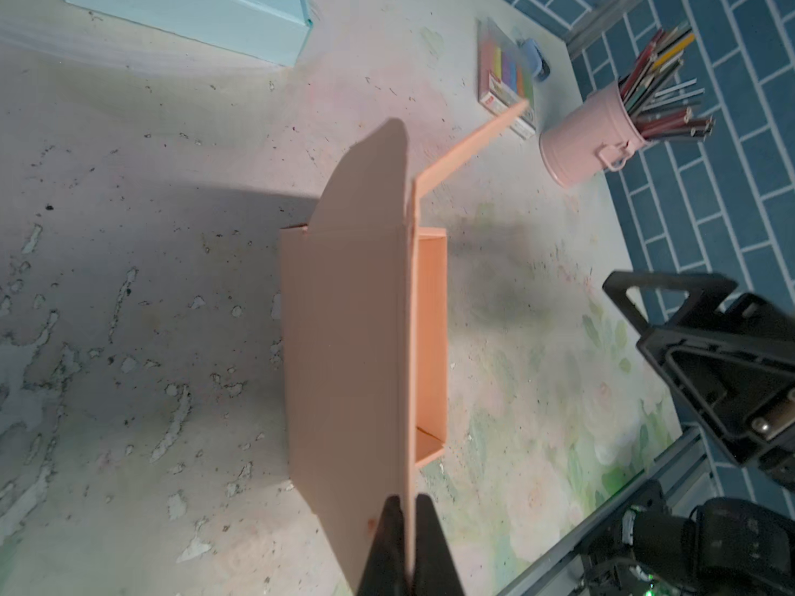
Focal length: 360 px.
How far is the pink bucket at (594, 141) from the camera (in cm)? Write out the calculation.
Actual size: about 8.7 cm
Edges: (573, 112), (605, 168)
Apparent size = sqrt((605 - 573)^2 + (168 - 112)^2) = 64 px
Depth = focal length * actual size / apparent size = 360 * 8.7 / 64 = 48.9 cm
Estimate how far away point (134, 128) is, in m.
0.237
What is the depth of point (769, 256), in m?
0.557
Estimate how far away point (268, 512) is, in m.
0.229
